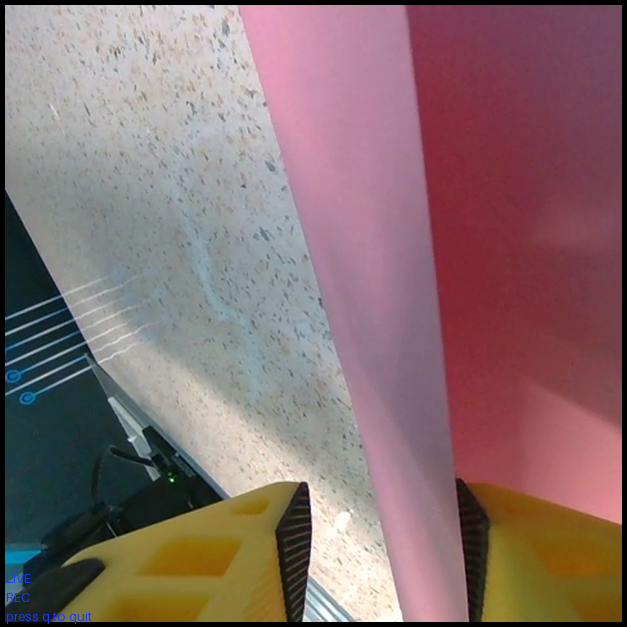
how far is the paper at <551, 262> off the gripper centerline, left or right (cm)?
Right by 2.9 centimeters
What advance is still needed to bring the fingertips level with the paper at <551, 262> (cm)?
About 1.5 centimeters
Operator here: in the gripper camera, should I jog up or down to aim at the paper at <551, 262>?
Up
